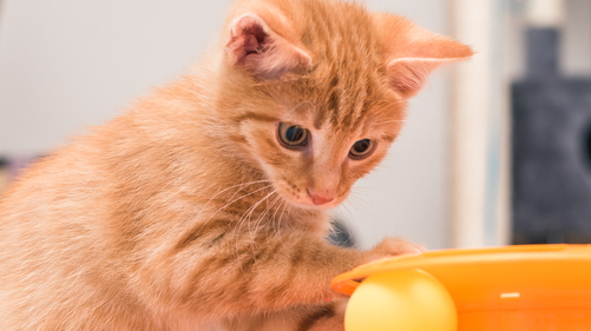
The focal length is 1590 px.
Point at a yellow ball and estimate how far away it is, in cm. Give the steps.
Location: (401, 315)
Opposite edges: (343, 317), (457, 312)
Size in the image = sqrt((457 - 343)**2 + (317 - 312)**2) = 114 px
Physical size ~ 4.1 cm
Depth = focal length * physical size / size in the image = 1590 * 4.1 / 114 = 57.2 cm
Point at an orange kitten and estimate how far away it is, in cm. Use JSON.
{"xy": [145, 297], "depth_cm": 66.1}
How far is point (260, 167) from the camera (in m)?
0.687
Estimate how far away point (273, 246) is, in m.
0.653
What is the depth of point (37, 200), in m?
0.713
